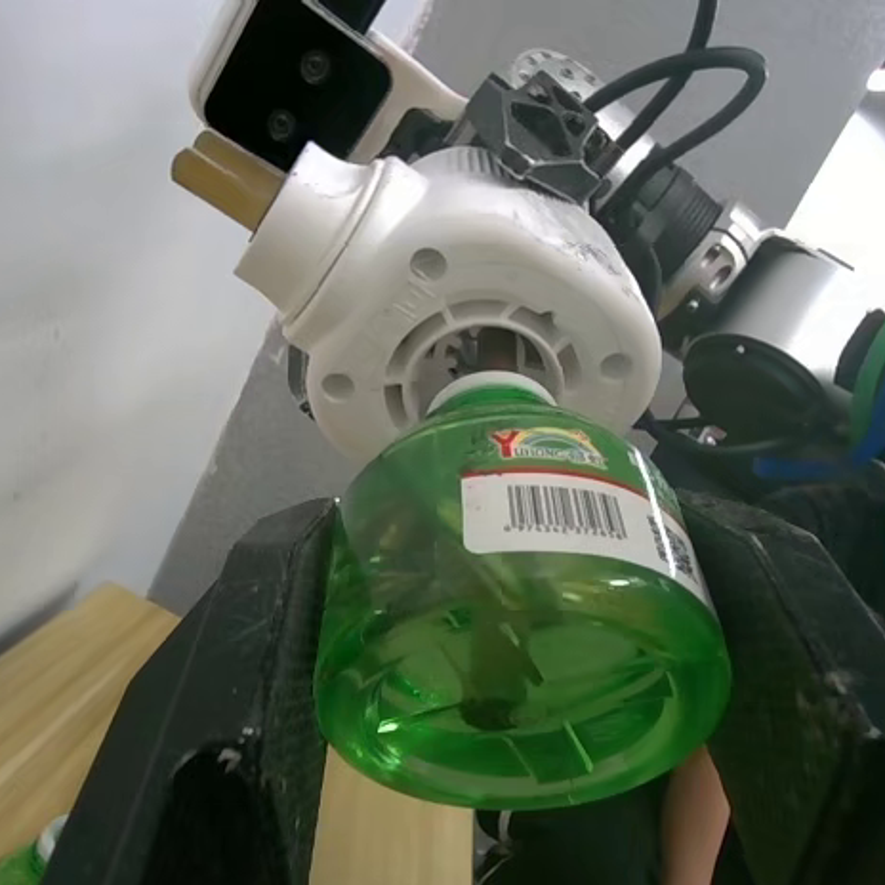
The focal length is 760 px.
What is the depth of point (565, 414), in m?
0.091
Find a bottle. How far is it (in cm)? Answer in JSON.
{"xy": [523, 657], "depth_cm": 7.3}
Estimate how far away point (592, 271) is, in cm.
11.9
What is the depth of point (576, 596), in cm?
6.9
